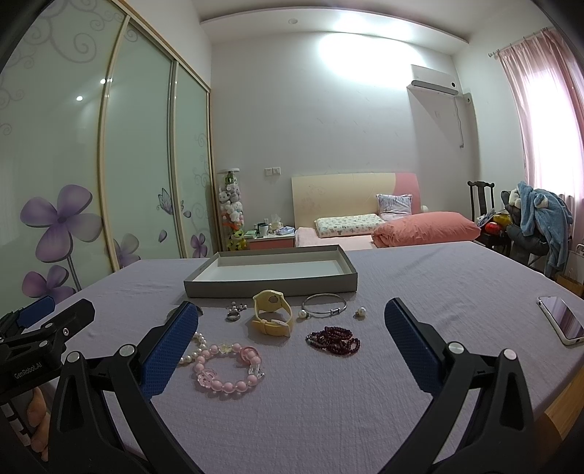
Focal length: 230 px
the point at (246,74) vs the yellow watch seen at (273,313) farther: the point at (246,74)
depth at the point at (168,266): 0.61 m
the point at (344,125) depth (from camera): 2.28 m
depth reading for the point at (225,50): 2.09 m
